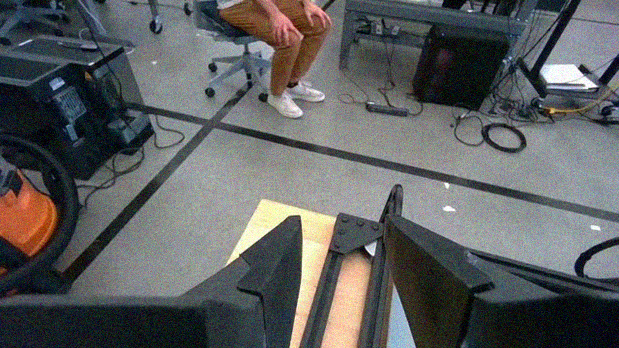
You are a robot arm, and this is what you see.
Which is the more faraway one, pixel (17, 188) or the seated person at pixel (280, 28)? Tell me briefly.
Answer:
The more distant is the seated person at pixel (280, 28).
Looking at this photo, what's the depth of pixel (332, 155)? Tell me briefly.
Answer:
I'd estimate 5.9 feet.
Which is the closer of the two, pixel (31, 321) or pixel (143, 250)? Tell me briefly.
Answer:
Pixel (31, 321) is closer.
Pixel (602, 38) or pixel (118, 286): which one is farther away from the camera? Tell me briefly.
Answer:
Pixel (602, 38) lies farther out.
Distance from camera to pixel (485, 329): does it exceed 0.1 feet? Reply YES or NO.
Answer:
YES.
